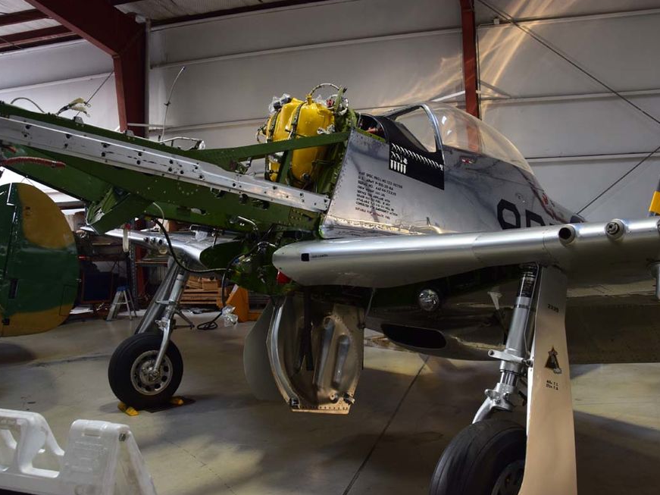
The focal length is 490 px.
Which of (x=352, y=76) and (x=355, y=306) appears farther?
(x=352, y=76)

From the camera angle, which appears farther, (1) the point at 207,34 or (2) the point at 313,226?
(1) the point at 207,34

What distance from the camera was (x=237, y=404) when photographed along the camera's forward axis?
14.2ft

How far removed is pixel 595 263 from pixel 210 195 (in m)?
1.79

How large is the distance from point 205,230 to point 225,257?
46cm

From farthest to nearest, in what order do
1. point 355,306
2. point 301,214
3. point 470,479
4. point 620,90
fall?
point 620,90 > point 355,306 > point 301,214 > point 470,479

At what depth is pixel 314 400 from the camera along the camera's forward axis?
3123mm

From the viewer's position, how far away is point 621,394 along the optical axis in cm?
466

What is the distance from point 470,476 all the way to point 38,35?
1382cm

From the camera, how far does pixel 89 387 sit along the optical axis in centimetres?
486

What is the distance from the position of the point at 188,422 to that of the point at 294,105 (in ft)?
8.31

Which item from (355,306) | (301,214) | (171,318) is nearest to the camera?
(301,214)

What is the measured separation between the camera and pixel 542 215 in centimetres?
383

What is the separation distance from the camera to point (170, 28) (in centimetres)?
1151

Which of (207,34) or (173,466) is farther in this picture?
(207,34)

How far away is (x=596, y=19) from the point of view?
9158 millimetres

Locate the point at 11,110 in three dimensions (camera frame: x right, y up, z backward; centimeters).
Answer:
(-126, 54, -195)

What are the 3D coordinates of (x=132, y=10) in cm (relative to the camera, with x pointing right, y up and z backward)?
(-444, 532, -1106)

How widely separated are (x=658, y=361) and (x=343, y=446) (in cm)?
215

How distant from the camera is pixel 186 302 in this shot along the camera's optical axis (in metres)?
11.1

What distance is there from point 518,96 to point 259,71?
5.50 meters

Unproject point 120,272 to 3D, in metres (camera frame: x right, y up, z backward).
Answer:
(-5.10, -0.61, -12.04)

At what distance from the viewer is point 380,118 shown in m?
3.27
